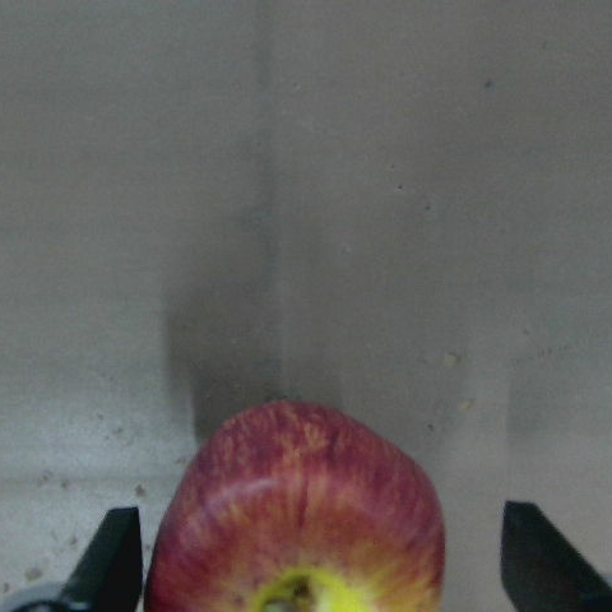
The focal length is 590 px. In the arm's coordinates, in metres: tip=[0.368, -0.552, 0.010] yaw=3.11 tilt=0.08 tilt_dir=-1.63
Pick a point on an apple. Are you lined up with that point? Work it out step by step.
Apple: pixel (298, 513)
Spot straight below the gripper: (318, 521)
Offset right in the picture ≈ -0.007 m
Offset up in the picture ≈ 0.021 m
Picture right, in the arm's axes = (cos(yaw), sin(yaw)) = (cos(3.11), sin(3.11)) = (-1.000, 0.032)
Picture up, in the arm's axes = (-sin(yaw), cos(yaw)) = (-0.032, -1.000)
Move = offset right * picture right + offset up * picture up = -0.007 * (-1.000, 0.032) + 0.021 * (-0.032, -1.000) = (0.006, -0.021) m
Target = tip + move = (0.368, -0.552) + (0.006, -0.021) = (0.374, -0.573) m
Length of the move = sqrt(0.006^2 + (-0.021)^2) = 0.022 m
Lined up (within 0.02 m)? 0.022 >= 0.02, so no
